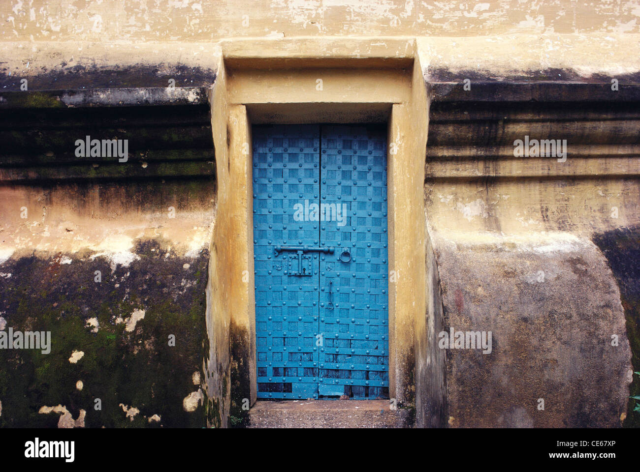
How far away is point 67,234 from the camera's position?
3.26m

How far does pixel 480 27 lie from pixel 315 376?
116 inches

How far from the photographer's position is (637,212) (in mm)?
3287

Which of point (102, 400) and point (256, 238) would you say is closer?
point (102, 400)

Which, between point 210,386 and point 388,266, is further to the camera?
point 388,266

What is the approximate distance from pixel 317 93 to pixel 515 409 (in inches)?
99.4

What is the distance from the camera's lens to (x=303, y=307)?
3627 millimetres

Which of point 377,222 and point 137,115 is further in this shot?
point 377,222

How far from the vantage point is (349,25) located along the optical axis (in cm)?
341

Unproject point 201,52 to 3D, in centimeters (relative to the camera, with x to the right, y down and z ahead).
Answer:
(-85, -133, 330)

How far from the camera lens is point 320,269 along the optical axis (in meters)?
3.64

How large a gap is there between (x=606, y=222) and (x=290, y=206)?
2318mm

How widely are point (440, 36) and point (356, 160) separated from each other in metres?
1.10

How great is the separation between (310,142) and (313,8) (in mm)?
988

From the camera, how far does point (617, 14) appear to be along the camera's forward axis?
3389 mm

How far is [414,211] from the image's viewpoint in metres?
3.38

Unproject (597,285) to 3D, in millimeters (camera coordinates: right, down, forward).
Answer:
(1792, 320, 2959)

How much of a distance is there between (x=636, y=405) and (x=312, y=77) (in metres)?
3.02

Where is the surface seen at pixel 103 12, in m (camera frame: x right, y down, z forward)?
(-1.61, -1.67, 3.41)

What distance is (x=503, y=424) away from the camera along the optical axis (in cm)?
275

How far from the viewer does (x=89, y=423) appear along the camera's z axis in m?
2.77
